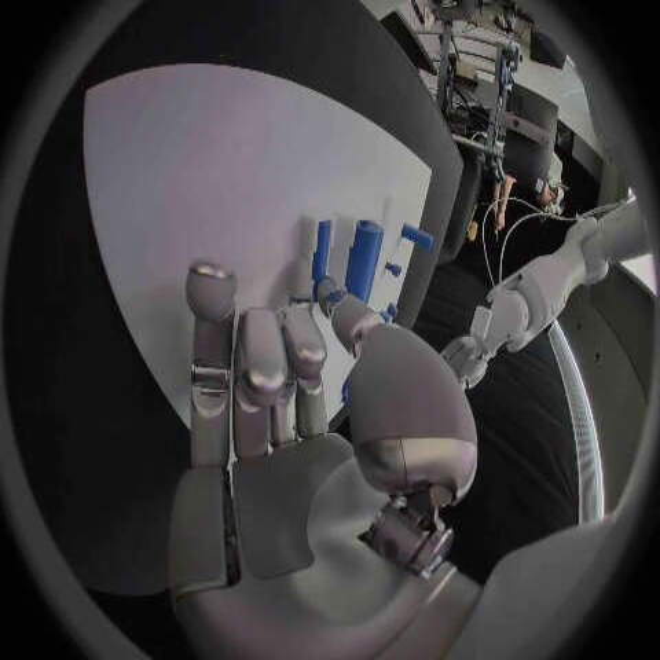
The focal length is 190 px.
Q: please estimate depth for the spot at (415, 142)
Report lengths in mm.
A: 182
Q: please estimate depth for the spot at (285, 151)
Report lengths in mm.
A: 85
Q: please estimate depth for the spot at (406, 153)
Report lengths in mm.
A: 173
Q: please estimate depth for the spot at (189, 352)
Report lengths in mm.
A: 92
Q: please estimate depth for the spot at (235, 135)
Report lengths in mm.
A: 63
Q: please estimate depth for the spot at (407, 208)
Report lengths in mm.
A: 229
